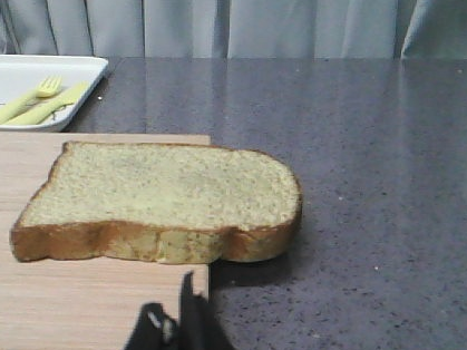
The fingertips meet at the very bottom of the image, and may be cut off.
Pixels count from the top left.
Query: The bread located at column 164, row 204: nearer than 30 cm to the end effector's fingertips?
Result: Yes.
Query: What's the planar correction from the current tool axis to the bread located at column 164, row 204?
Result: Left: 0.5 cm / down: 3.3 cm.
